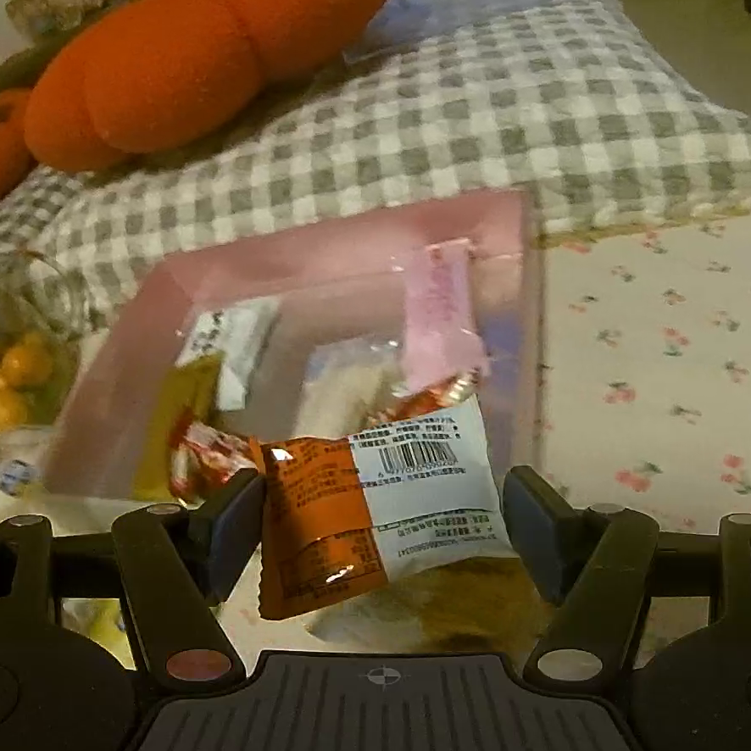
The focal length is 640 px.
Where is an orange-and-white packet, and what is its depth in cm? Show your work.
Location: (367, 509)
Edges: (357, 434), (387, 583)
Size in the image = √((387 − 357)² + (583 − 434)²) = 152 px
Actual size ≈ 3.3 cm
Distance = focal length × actual size / size in the image = 640 × 3.3 / 152 = 13.9 cm
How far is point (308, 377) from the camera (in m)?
0.322
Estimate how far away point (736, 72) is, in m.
1.161
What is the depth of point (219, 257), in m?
0.409
